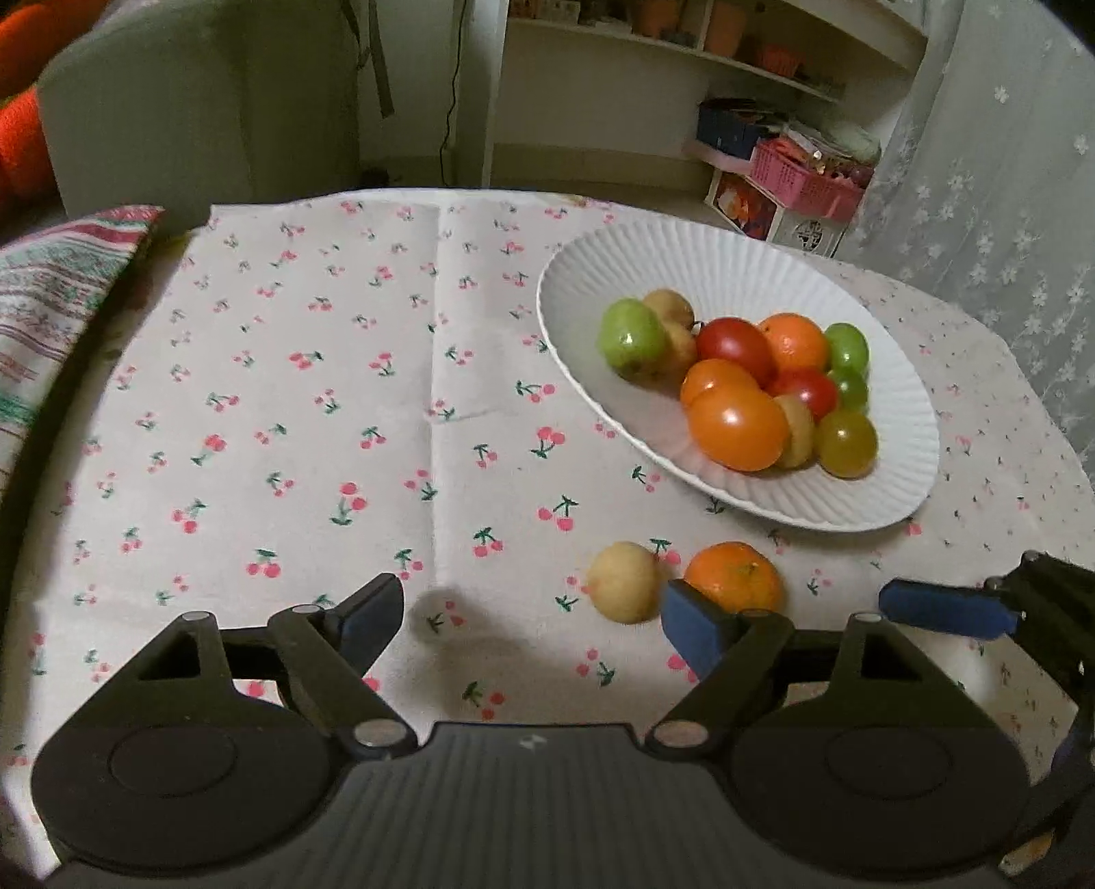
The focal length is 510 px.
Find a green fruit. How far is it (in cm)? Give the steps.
Location: (633, 340)
Endpoints: (605, 312), (656, 363)
Size in the image = √((656 - 605)² + (363 - 312)²) = 72 px
Physical size ≈ 2.9 cm
Depth = focal length × physical size / size in the image = 510 × 2.9 / 72 = 20.5 cm
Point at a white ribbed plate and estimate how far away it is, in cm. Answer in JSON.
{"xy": [727, 273], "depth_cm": 27.1}
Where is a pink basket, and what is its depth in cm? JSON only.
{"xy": [807, 193], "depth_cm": 90.7}
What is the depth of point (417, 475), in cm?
19.9
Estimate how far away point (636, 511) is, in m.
0.201
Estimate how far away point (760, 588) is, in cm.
15.5
